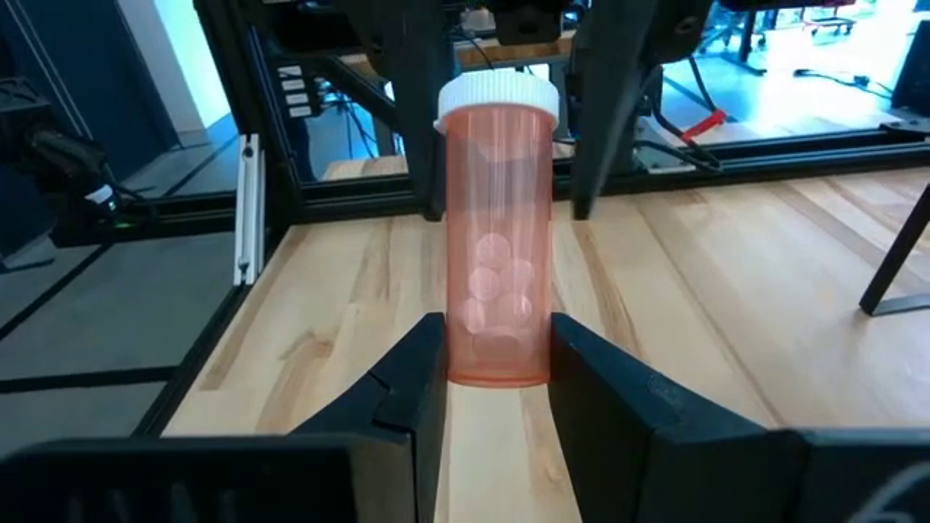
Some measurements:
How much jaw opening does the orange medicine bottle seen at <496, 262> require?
about 2.1 centimetres
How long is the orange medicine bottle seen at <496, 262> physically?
about 5.5 centimetres
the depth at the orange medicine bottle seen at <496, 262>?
about 9.2 centimetres
